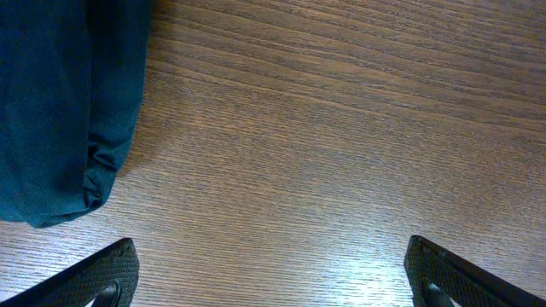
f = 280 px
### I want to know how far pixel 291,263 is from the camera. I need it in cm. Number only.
17.3

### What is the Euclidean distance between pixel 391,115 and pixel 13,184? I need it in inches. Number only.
7.0

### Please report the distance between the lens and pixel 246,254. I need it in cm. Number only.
17.1

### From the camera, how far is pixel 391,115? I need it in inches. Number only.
6.2

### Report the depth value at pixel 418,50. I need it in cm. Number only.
15.1

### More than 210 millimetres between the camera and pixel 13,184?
No

